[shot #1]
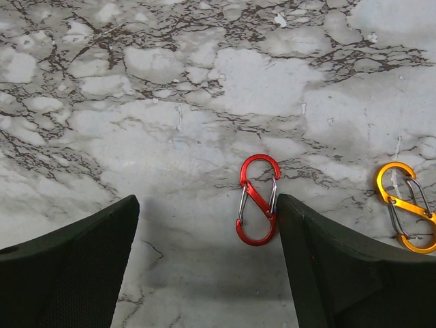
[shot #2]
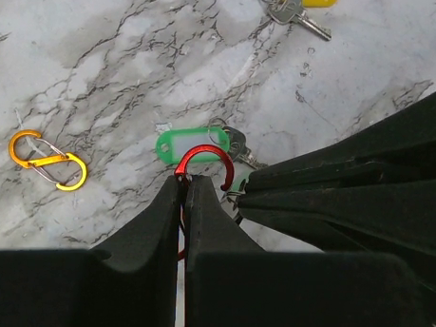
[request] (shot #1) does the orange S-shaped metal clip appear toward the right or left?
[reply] Right
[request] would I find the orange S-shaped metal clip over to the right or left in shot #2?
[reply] Left
